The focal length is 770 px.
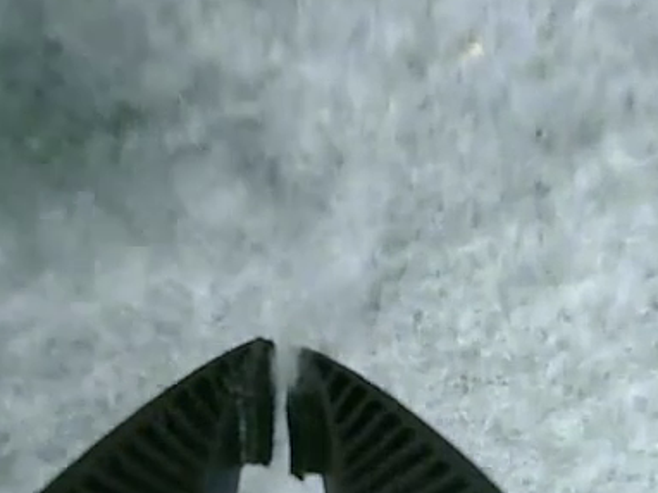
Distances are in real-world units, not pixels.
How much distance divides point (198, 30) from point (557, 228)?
8.1 centimetres

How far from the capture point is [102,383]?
6.90 inches

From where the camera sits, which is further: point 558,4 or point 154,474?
point 558,4

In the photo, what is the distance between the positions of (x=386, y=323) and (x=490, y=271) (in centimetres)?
2.5

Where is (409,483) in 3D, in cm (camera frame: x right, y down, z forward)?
(1.0, 2.9, 9.6)

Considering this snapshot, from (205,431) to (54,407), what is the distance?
0.285ft

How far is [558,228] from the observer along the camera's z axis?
0.16m

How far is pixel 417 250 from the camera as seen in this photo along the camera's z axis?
161 millimetres

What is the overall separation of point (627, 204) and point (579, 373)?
3.9cm

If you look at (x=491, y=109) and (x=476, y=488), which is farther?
(x=491, y=109)

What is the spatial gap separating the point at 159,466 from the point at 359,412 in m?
0.03

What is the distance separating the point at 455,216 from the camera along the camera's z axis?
0.16m

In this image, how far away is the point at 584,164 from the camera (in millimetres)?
152

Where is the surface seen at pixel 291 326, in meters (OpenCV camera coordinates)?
(-0.008, 0.017, 0.168)

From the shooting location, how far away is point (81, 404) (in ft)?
0.58

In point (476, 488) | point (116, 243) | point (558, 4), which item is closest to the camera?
point (476, 488)

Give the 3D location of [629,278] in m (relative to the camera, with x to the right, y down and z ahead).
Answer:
(0.062, 0.007, 0.161)

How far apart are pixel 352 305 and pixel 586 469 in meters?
0.07

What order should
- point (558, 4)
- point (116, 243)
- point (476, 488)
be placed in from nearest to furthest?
point (476, 488), point (558, 4), point (116, 243)

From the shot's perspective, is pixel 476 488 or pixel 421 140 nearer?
pixel 476 488

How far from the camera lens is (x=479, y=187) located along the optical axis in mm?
155

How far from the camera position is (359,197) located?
0.16 m

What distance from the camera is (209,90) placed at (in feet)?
0.49
